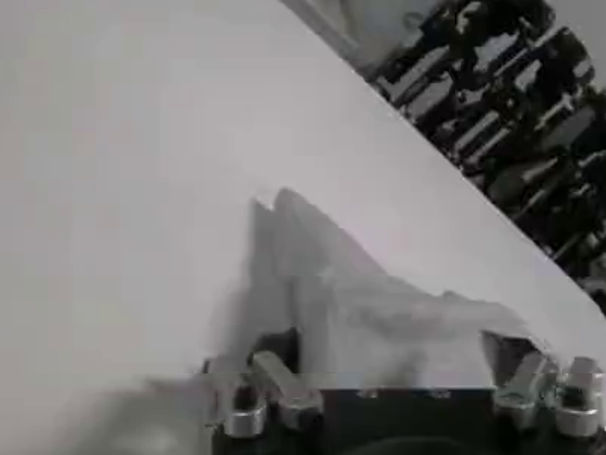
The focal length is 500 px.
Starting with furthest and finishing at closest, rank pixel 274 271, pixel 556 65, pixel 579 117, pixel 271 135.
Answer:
pixel 579 117 > pixel 556 65 > pixel 271 135 > pixel 274 271

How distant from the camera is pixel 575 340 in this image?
1.898ft

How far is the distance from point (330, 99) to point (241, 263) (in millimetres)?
275

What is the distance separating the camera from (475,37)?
108.5 centimetres

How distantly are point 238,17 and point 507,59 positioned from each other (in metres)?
0.743

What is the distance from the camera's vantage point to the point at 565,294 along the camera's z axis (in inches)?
27.56

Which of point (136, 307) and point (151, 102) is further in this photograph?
point (151, 102)

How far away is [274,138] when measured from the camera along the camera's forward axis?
13.32 inches

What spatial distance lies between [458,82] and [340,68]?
582mm

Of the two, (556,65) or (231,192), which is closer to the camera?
(231,192)

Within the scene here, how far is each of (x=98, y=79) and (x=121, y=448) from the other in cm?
17.1

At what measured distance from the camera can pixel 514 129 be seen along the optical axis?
4.384 ft

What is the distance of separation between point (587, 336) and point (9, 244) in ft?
2.258

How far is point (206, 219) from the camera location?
0.787 feet

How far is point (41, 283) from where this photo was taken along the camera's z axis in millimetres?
166

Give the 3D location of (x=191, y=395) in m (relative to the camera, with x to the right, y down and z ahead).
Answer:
(-0.037, 0.057, 0.177)

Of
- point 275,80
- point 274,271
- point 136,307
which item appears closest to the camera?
point 136,307

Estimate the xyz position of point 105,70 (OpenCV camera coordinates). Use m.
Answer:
(-0.095, -0.077, 0.255)

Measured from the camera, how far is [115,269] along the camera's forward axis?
7.41 inches

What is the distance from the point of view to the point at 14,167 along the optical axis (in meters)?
0.187

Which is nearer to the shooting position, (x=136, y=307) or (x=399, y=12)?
(x=136, y=307)

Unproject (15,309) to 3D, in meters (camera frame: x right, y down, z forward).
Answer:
(-0.083, 0.024, 0.156)

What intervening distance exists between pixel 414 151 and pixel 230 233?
375 mm
